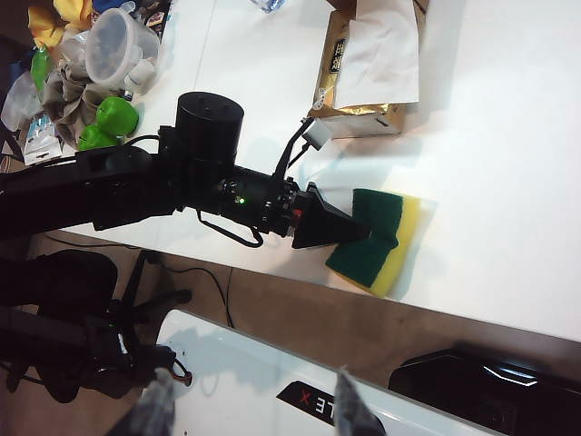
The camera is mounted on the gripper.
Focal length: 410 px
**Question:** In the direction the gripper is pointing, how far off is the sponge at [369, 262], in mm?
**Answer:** 263 mm.

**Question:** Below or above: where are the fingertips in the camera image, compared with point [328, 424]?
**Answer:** Above.

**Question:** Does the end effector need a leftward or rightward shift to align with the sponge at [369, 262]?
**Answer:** Right.

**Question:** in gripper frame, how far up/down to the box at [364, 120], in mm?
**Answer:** Down by 59 mm.

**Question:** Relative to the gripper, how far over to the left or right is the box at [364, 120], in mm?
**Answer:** Right by 74 mm.

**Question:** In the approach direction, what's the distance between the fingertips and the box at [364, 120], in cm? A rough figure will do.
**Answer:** 36 cm.

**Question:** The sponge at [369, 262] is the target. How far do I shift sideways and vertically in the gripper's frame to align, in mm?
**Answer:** Right by 77 mm / down by 171 mm.

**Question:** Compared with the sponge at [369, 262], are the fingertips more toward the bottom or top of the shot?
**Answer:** Bottom.

